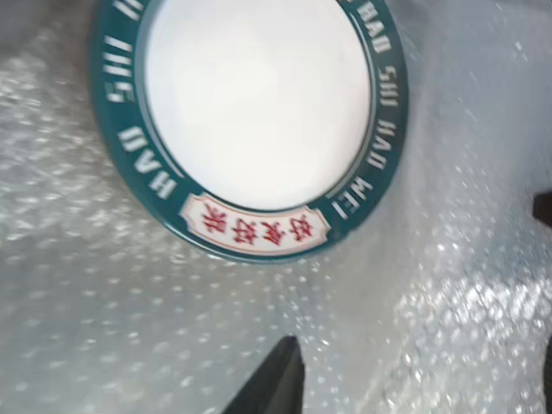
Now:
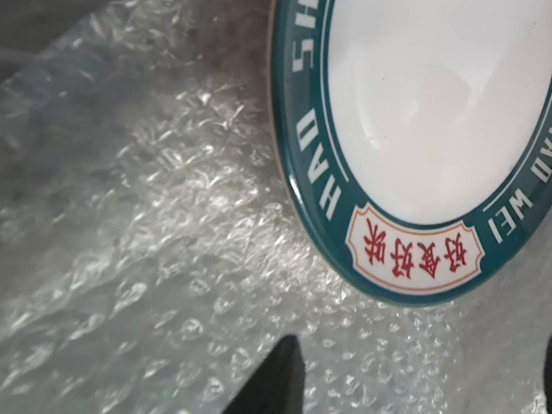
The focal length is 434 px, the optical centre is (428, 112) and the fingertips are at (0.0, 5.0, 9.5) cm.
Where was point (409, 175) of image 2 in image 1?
[242, 168]
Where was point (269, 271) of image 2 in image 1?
[125, 242]
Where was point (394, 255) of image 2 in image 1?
[235, 229]
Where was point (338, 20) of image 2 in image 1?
[150, 68]
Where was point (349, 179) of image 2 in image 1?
[182, 174]
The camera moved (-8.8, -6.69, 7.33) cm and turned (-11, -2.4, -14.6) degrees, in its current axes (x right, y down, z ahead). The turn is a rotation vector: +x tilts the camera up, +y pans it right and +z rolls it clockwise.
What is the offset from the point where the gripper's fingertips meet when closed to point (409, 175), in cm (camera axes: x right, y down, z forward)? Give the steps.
In image 1: (242, 168)
Lens distortion: small
Without the rotation = (242, 168) rotated by (11, 2.4, 14.6) degrees = (265, 39)
Parallax in x = 265 - 409 = -144 px
Pixels from centre = 265 - 428 = -163 px
Depth = (focal length · move right - pixels from centre · move ahead) / parallax = (434 · (-8.8) - (-163) · 7.33) / (-144) = (-3819.2 - (-1194.79)) / (-144) = -2624.41 / (-144) = 18.2 cm
Right of the camera ≈ -0.8 cm
Down from the camera ≈ 2.5 cm
From the fingertips = (right, down, depth) - fingertips = (-0.8, 2.5, 18.2) - (0.0, 5.0, 9.5) = (-0.8, -2.5, 8.7) cm
Would the fingertips close on that exact spot? no
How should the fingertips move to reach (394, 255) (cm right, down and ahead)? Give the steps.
In image 1: (235, 229)
Lens distortion: small
Without the rotation = (235, 229) rotated by (11, 2.4, 14.6) degrees = (248, 95)
Parallax in y = 95 - 255 = -160 px
Pixels from centre = 95 - 112 = -17 px
Depth = (focal length · move down - pixels from centre · move ahead) / parallax = (434 · (-6.69) - (-17) · 7.33) / (-160) = (-2903.46 - (-124.61)) / (-160) = -2778.85 / (-160) = 17.4 cm
Right of the camera ≈ -1.4 cm
Down from the camera ≈ 5.4 cm
From the fingertips = (right, down, depth) - fingertips = (-1.4, 5.4, 17.4) - (0.0, 5.0, 9.5) = (-1.4, 0.4, 7.9) cm
Would the fingertips close on that exact spot? no
